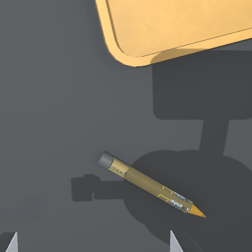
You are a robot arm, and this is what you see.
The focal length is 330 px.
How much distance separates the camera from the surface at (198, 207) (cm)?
Estimated at 32.8 centimeters.
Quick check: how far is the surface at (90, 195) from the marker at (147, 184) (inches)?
Just about 2.2 inches.
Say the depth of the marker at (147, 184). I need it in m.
Looks like 0.304 meters.
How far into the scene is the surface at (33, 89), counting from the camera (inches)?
11.3 inches, roughly.
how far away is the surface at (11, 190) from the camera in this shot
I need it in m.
That's 0.303 meters.
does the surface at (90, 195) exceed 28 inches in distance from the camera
no
